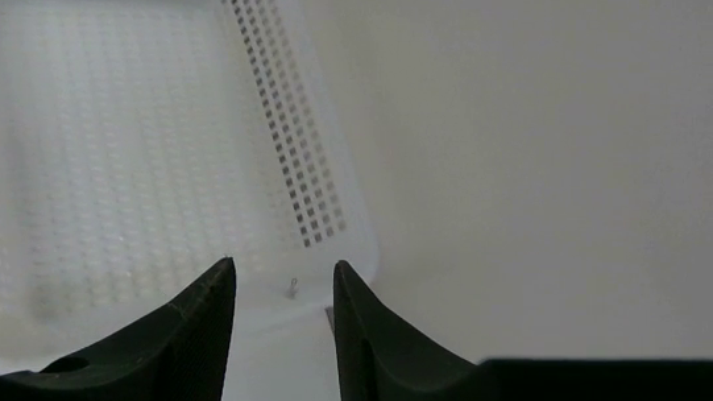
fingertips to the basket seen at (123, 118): 0.324 meters
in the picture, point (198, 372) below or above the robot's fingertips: below
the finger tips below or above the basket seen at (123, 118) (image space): below
